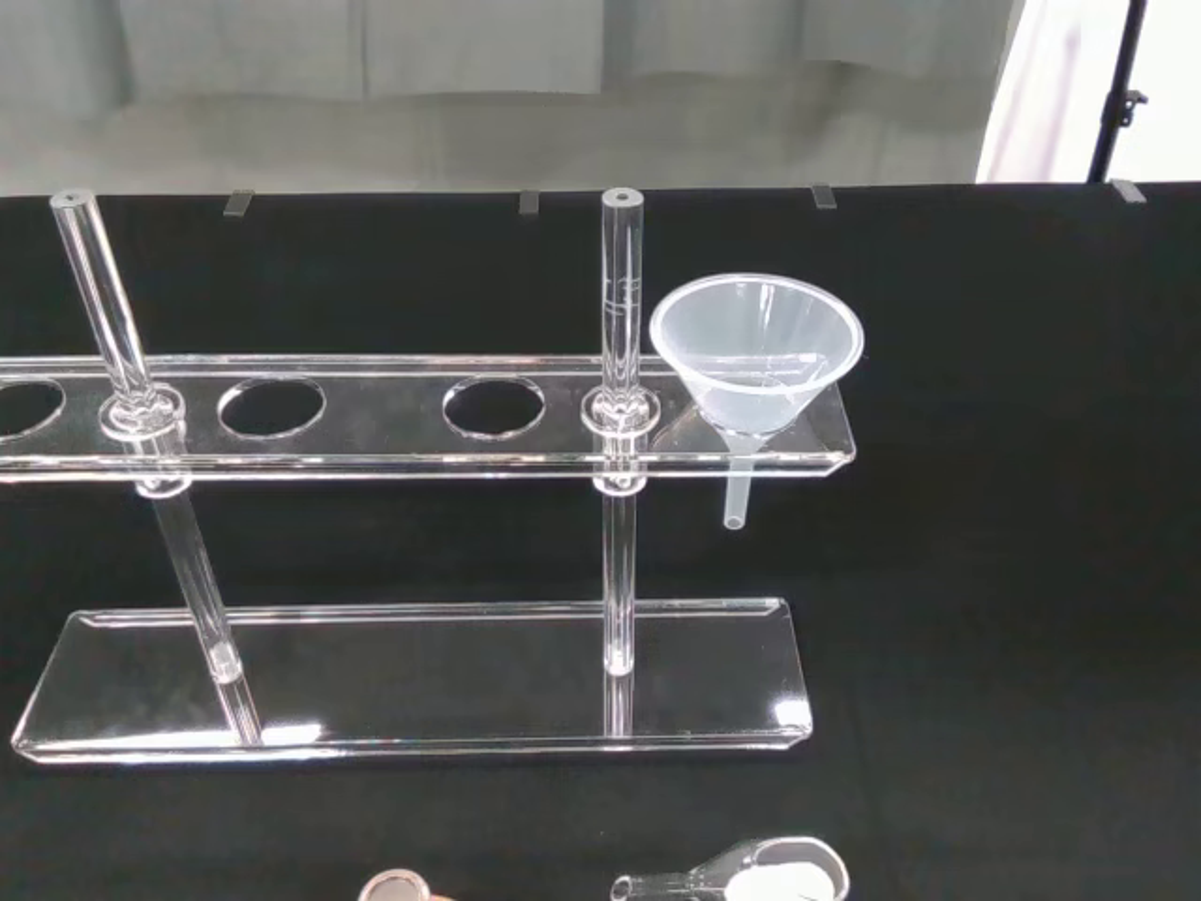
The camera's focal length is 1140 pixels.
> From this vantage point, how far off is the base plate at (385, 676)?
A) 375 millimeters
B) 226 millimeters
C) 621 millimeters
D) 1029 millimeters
C)
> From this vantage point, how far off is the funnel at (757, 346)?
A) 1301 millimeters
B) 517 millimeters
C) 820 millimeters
B)
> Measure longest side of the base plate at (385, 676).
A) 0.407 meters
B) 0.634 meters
A)
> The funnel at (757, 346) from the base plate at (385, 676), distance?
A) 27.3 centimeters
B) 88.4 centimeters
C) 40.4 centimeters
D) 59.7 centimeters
A)
